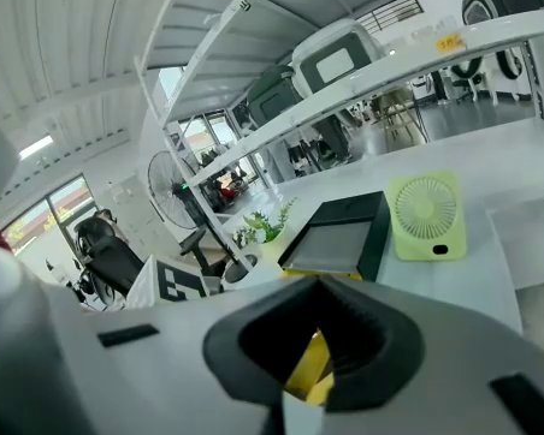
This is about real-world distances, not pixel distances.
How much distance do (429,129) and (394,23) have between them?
13.775ft

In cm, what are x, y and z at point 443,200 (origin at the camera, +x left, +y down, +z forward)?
(-29.1, -1.8, 22.4)

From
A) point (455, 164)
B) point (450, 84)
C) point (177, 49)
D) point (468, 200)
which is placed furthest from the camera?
point (450, 84)

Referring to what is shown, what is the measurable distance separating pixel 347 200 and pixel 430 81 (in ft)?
18.395

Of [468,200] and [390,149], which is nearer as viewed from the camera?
[468,200]

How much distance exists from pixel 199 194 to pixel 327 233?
1.008 m

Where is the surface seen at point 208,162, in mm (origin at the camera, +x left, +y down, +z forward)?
(1664, -1349, 4573)

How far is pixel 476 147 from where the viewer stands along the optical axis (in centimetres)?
40.0

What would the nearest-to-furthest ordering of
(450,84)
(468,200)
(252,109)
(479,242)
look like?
(479,242) → (468,200) → (252,109) → (450,84)

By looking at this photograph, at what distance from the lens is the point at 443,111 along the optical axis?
7.419ft

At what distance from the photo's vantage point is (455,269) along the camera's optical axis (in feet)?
0.688

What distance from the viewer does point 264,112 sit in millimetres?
762

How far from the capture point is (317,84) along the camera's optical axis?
1.696 feet

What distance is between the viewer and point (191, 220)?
388.2cm

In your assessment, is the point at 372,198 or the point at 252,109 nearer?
the point at 372,198

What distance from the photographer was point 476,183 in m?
0.297

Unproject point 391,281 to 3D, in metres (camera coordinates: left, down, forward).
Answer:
(-0.214, 0.130, 0.288)

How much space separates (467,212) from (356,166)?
0.758 m

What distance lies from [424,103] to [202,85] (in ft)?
19.188

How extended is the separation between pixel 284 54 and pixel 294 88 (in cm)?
49.1

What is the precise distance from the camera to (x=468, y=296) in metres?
0.166

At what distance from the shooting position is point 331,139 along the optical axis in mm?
2300

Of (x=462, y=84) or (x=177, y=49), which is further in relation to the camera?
(x=462, y=84)
